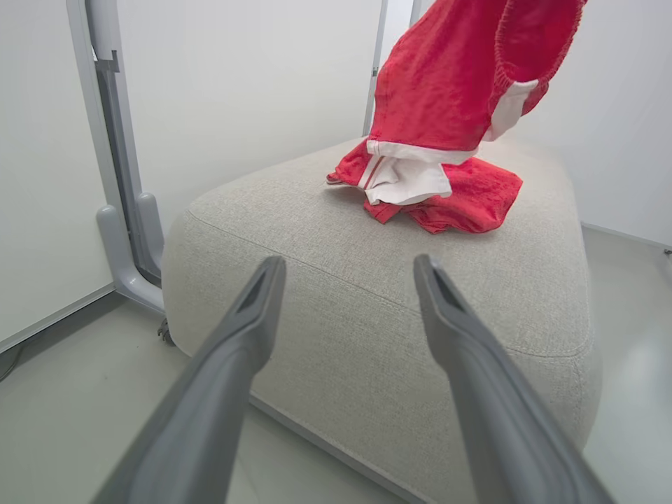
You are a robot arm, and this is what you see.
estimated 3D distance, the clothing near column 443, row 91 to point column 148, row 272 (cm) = 71.9
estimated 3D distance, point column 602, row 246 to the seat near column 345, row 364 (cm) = 131.9
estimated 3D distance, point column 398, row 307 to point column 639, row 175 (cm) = 128.9
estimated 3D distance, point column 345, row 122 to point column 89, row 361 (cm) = 113.6
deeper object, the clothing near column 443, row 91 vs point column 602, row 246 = point column 602, row 246
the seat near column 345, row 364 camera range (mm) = 359
